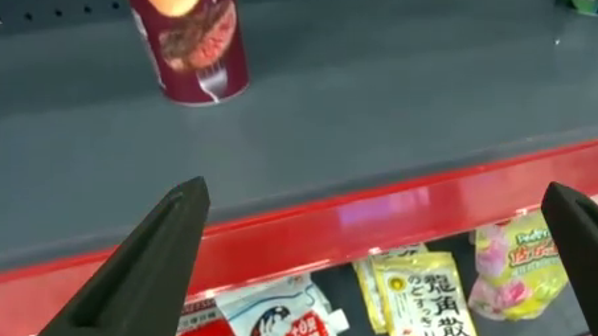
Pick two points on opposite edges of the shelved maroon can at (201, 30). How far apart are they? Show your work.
Real span ≈ 6.2 cm
Endpoints: (144, 40), (237, 25)
Apparent span = √((237 − 144)² + (40 − 25)²) = 94 px
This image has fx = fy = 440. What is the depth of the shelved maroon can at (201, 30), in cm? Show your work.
Distance from the camera = focal length × real span / apparent span = 440 × 6.2 / 94 = 29.0 cm
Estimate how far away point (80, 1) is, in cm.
40.1
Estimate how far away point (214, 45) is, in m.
0.28
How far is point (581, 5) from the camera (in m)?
0.42
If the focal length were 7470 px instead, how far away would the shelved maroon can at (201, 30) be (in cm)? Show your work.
Distance from the camera = focal length × real span / apparent span = 7470 × 6.2 / 94 = 492.7 cm
